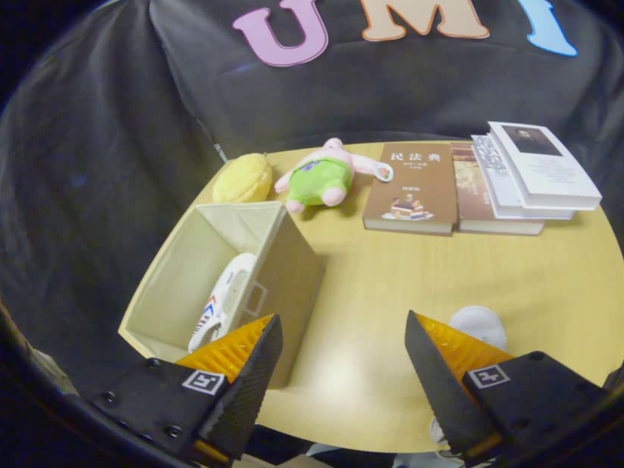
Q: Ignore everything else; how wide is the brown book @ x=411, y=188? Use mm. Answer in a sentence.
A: The brown book @ x=411, y=188 is roughly 167 mm across.
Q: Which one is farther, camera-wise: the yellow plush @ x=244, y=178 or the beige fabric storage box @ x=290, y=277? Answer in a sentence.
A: Between the yellow plush @ x=244, y=178 and the beige fabric storage box @ x=290, y=277, the one lying at greater depth is the yellow plush.
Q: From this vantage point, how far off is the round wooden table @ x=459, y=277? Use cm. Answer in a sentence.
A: The distance between the lens and the round wooden table @ x=459, y=277 is 35.5 cm.
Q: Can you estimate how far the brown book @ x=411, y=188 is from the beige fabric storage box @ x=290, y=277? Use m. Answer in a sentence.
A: In the real scene, the beige fabric storage box @ x=290, y=277 and the brown book @ x=411, y=188 are separated by 0.299 m, point to point.
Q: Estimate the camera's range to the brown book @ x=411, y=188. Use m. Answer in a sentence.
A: The estimated depth of the brown book @ x=411, y=188 from the camera is 0.466 m.
